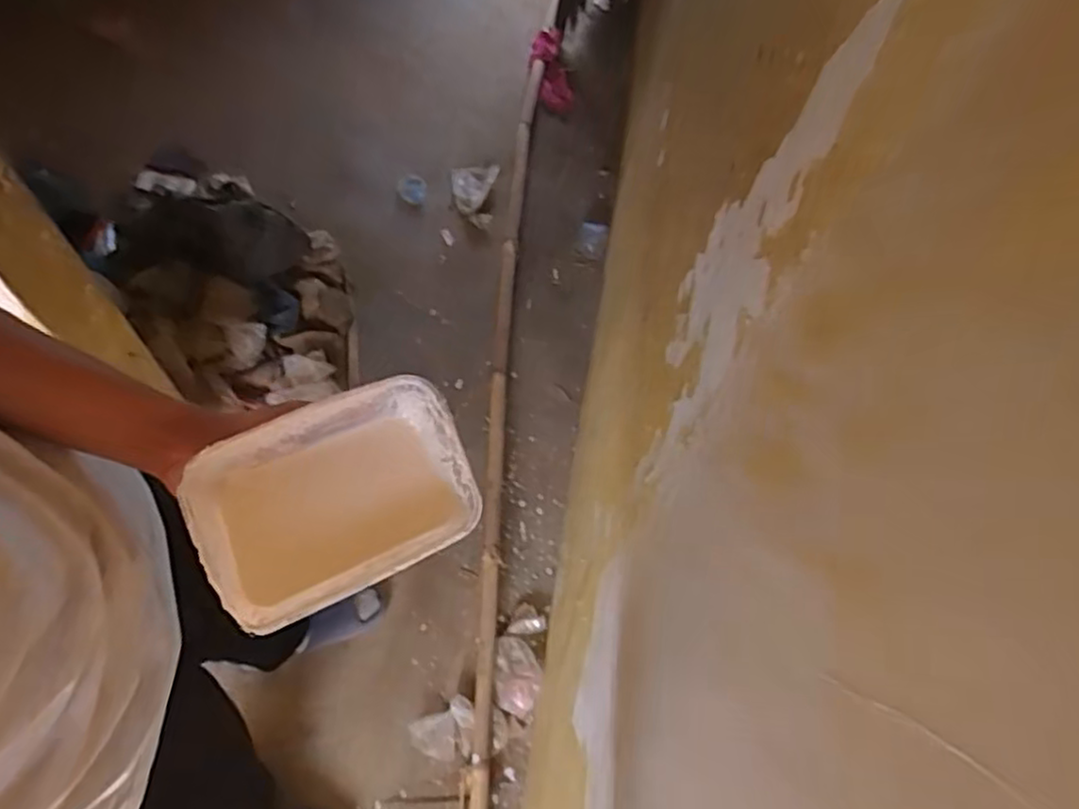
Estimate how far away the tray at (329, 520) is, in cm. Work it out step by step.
Edges: (199, 561), (464, 448)
Real size ≈ 19.2 cm
Apparent size = √((464 − 199)² + (561 − 448)²) = 288 px
Focal length ≈ 690 px
Distance = focal length × real size ÷ apparent size = 690 × 19.2 ÷ 288 = 46.0 cm
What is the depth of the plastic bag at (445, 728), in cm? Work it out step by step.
Edges: (454, 696), (454, 761)
Real size ≈ 12.3 cm
Apparent size = 761 − 696 = 65 px
Distance = focal length × real size ÷ apparent size = 690 × 12.3 ÷ 65 = 130.6 cm
